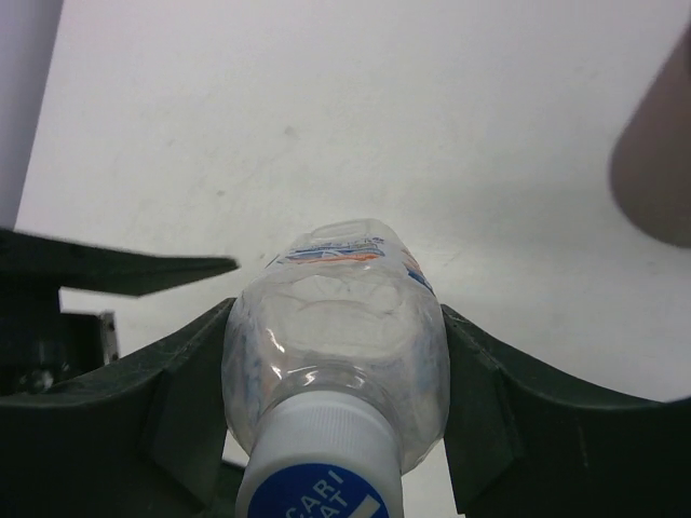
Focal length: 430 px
Say how far pixel (219,492) is from pixel (462,329). (Unit: centimetres)
54.6 centimeters
Distance of pixel (433,419) from the lens? (Unit: centimetres)
11.3 centimeters
please estimate depth for pixel (510,153)
(Unit: centimetres)
48.4 centimeters
I want to know how far pixel (611,134) is from pixel (510,153). (Unit: centimetres)
10.4 centimeters
farther from camera: pixel (462,329) than pixel (611,134)?
nope
dist pixel (352,438) to pixel (358,331)? (Unit: centimetres)
3.1 centimeters
